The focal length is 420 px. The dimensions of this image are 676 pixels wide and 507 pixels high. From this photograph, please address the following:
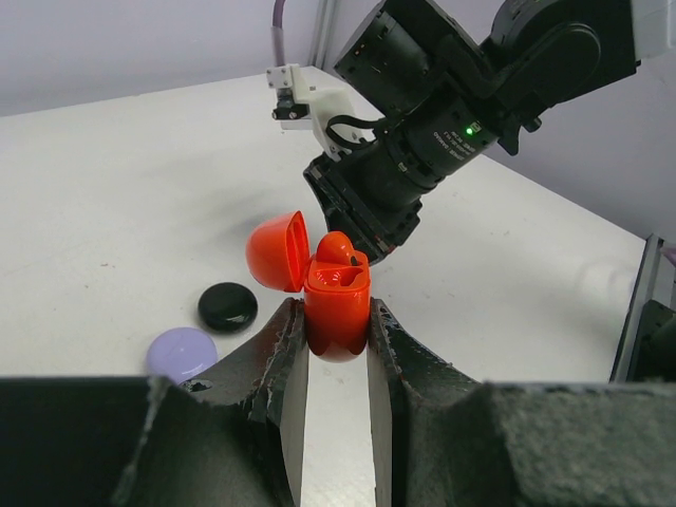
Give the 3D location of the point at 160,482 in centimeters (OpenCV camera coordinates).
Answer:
(-1.5, 1.9, 3.5)

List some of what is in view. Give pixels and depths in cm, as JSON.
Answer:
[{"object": "open red charging case", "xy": [338, 292], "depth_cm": 11.8}]

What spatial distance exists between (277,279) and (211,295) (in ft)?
0.791

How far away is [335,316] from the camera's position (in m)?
0.120

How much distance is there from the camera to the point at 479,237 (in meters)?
0.535

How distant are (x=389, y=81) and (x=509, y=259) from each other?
33.1 centimetres

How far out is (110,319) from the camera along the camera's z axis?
32.6 centimetres

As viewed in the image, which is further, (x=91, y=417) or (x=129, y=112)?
(x=129, y=112)

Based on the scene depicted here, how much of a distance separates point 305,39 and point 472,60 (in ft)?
2.324

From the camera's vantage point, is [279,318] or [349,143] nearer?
[279,318]

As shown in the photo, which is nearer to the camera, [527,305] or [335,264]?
[335,264]

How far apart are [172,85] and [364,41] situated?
0.534m

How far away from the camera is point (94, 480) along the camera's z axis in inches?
1.17

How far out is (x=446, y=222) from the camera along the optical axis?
543 millimetres

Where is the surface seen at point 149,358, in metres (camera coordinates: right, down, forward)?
(-0.135, 0.072, 0.293)

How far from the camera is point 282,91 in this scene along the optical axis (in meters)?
0.330

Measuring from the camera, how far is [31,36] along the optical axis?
19.35 inches

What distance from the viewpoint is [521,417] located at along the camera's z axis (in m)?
0.032
